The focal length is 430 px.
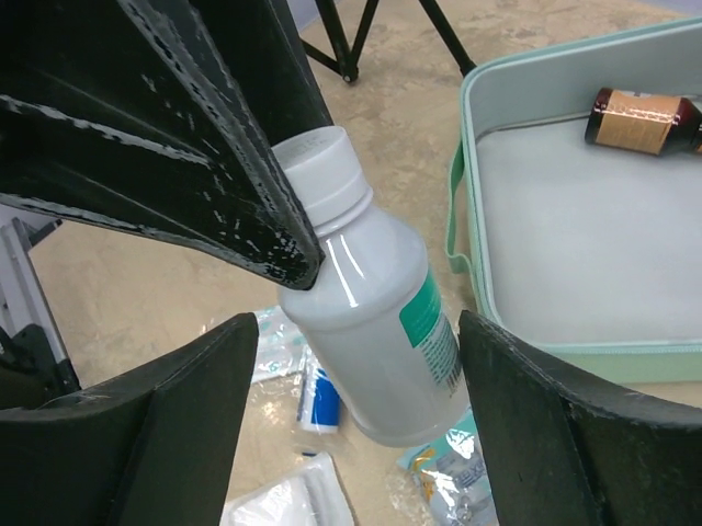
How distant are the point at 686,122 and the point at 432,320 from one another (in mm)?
333

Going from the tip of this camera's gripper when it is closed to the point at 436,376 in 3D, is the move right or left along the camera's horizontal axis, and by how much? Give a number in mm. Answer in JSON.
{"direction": "right", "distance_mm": 24}

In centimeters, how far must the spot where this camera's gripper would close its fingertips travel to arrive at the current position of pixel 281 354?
24.2

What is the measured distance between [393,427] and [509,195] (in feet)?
0.980

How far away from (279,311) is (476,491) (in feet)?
0.714

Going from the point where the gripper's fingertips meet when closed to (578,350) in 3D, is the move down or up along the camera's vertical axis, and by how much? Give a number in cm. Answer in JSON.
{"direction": "down", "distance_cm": 2.7}

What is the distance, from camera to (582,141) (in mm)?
387

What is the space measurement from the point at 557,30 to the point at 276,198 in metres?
0.509

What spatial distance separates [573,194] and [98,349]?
481mm

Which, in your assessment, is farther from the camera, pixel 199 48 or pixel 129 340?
pixel 129 340

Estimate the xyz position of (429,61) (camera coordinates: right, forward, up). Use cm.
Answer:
(8.2, 50.3, 24.4)

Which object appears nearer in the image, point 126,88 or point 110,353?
point 126,88

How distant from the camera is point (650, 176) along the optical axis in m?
0.354

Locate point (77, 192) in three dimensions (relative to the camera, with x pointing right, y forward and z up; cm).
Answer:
(-6.3, 9.5, 1.7)

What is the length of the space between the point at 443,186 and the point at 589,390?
1.160ft

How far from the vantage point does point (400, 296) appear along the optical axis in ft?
0.362

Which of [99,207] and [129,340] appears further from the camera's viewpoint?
[129,340]

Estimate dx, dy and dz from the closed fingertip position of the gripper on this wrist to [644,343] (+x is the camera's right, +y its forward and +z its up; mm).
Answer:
(157, 84, -22)

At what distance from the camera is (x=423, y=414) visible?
0.432 feet

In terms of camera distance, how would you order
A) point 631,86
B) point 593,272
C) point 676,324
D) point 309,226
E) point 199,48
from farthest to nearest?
point 631,86, point 593,272, point 676,324, point 309,226, point 199,48

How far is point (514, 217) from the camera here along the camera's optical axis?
37.1cm

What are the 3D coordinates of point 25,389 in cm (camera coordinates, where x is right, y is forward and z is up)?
(-30.3, 38.7, -10.9)

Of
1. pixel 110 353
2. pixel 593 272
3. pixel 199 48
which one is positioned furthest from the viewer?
pixel 110 353

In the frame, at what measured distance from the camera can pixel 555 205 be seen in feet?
1.199

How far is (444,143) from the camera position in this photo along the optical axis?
0.440m

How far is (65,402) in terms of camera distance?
0.243ft

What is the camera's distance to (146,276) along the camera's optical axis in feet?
1.536
